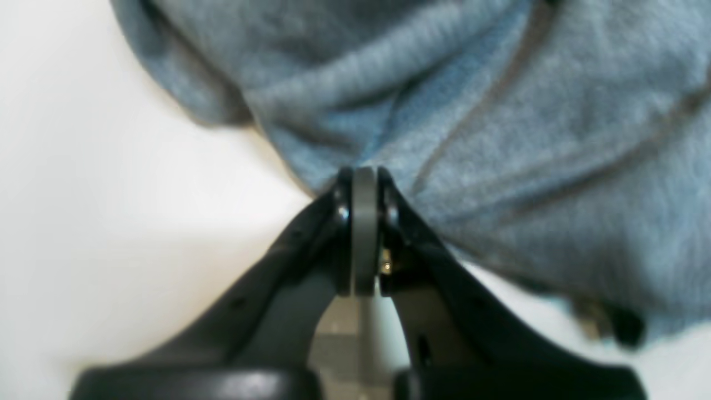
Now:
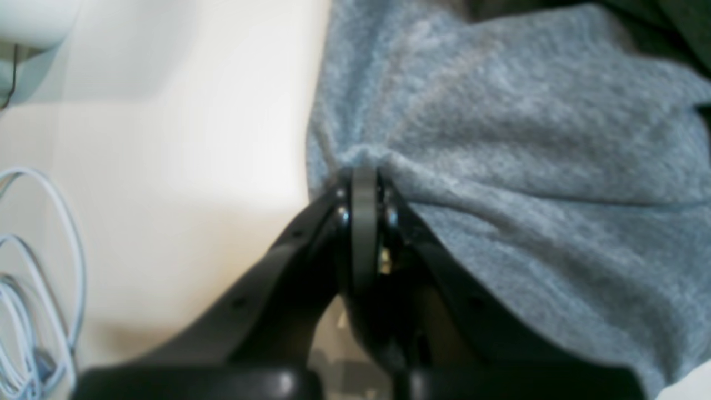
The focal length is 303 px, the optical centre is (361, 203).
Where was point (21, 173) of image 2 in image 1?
out of view
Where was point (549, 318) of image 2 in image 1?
hidden
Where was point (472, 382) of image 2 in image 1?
on the gripper
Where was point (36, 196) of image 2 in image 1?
out of view
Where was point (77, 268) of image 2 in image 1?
out of view
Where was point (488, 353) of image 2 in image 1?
on the gripper
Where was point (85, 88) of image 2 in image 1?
out of view
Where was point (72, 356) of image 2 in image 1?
out of view
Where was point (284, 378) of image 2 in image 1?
on the gripper
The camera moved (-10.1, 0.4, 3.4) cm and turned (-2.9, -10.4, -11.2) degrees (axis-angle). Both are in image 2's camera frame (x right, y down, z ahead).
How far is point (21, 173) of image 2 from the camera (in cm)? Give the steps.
In image 1: out of view, so can't triangulate
Depth ~ 19.1 cm
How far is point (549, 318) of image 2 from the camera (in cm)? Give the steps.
In image 1: hidden, so can't triangulate
Depth ~ 10.5 cm
